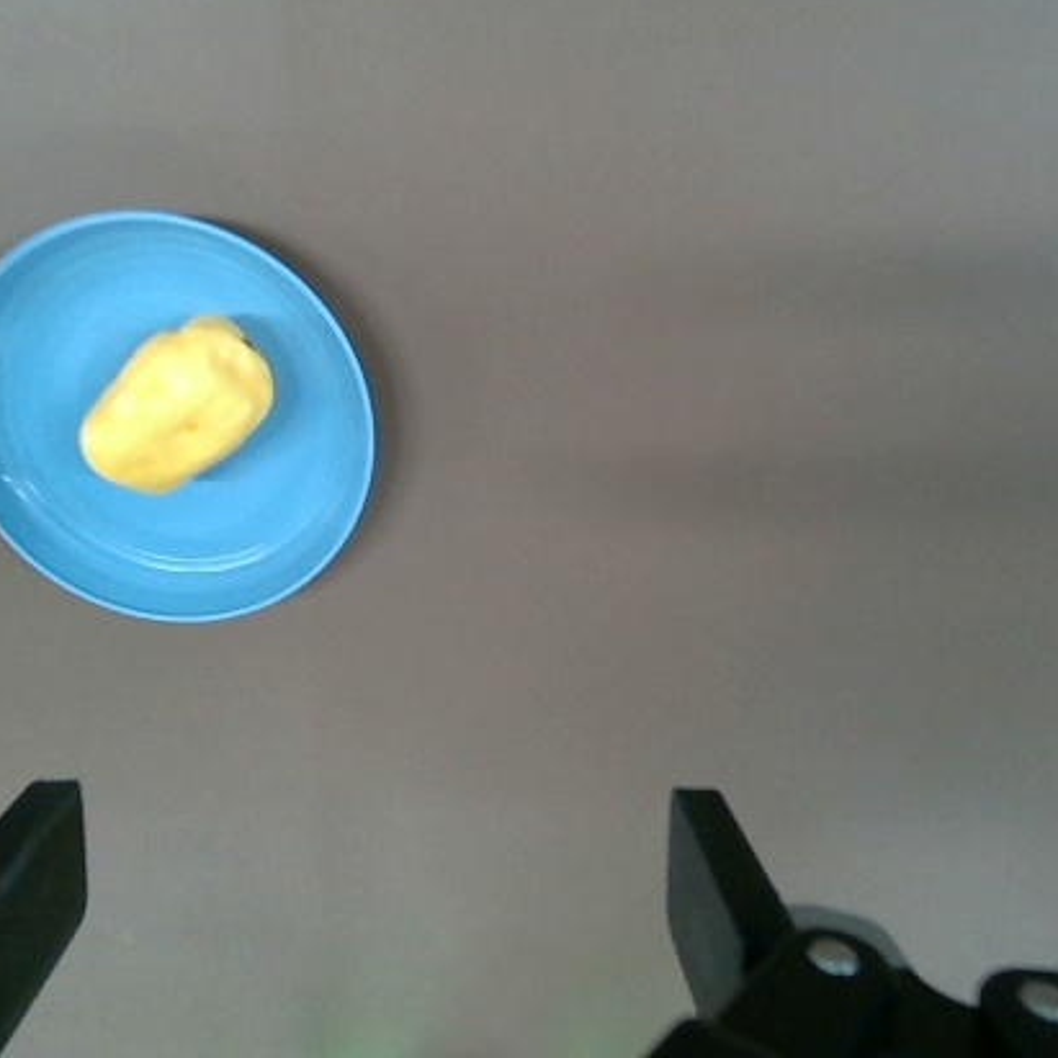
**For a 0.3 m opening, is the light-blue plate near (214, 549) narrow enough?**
Yes

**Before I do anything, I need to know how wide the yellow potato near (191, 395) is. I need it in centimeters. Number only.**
5.8

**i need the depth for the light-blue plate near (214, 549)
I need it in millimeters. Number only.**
495

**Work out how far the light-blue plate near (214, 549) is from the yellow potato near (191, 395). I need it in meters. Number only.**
0.106

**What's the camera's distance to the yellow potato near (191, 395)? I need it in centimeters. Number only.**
41.9

